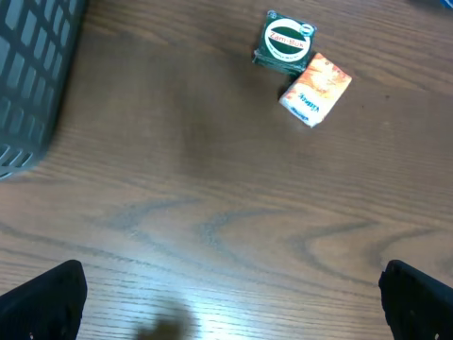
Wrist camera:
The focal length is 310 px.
Verify: TCP axis passes within 4.9 cm of the orange-and-white snack packet at x=309, y=99. Answer yes or no.
No
How far in front of the end effector tip, along its axis, is the orange-and-white snack packet at x=309, y=99 in centimetres?
About 28.3 cm, forward only.
